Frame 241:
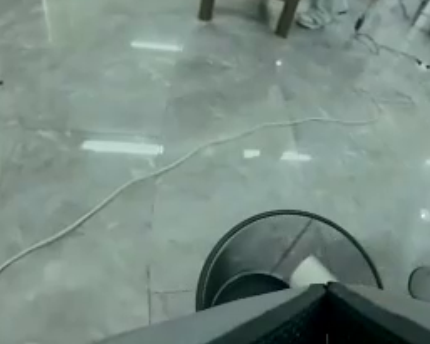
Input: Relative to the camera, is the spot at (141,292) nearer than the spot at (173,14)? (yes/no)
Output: Yes.
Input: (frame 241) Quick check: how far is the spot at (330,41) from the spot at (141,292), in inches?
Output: 60
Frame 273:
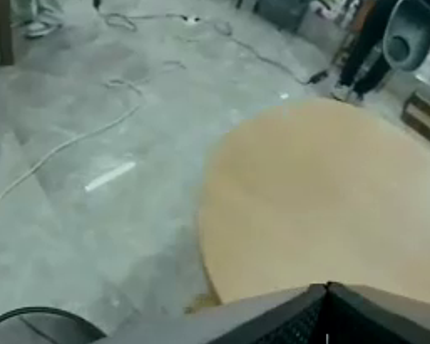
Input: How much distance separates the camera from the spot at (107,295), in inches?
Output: 22
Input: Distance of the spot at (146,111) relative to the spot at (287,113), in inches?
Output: 30
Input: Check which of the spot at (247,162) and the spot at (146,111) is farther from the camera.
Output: spot at (146,111)
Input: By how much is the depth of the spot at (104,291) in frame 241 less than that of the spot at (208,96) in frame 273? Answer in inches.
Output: 27
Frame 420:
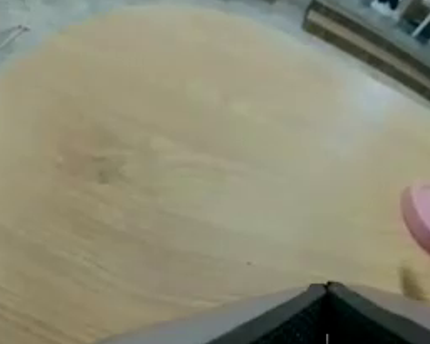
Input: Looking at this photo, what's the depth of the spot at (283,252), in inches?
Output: 6
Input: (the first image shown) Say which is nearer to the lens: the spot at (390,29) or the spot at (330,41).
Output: spot at (330,41)
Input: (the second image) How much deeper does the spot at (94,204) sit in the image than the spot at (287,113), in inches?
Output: 14
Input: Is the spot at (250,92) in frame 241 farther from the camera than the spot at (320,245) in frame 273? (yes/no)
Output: Yes.
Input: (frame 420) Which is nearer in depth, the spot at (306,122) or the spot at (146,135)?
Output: spot at (146,135)
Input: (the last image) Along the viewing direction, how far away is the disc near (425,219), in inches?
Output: 6
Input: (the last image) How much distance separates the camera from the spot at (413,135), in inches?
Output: 10
